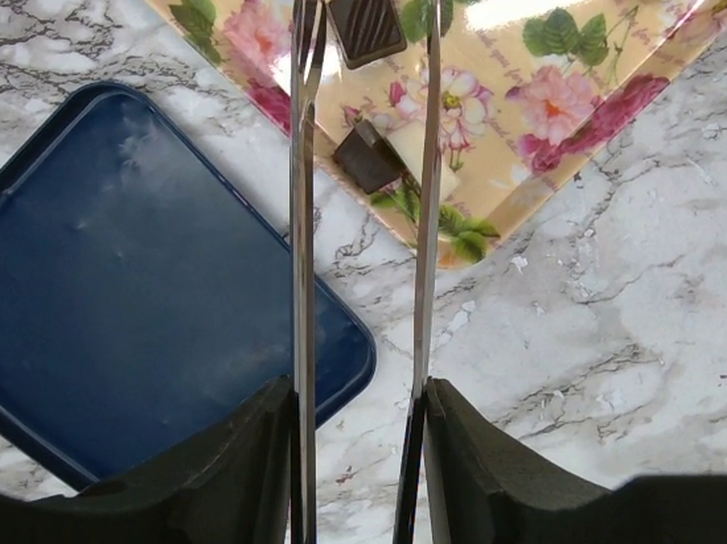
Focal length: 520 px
- Hit the floral tray at <545, 78> from its right side, as seen in the image: would it move toward the picture's middle?
- yes
- Would swinging the camera left bring the floral tray at <545, 78> closer to the middle of the image?
- no
